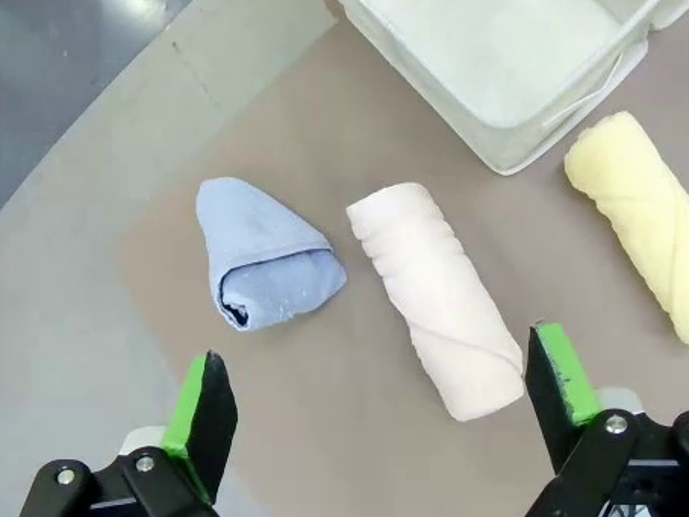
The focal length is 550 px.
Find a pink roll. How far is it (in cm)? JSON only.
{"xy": [467, 349], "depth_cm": 43.2}
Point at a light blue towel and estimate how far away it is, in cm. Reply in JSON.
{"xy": [276, 269], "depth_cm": 46.0}
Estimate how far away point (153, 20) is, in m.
1.894
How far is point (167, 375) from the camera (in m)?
1.594
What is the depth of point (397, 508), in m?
0.496
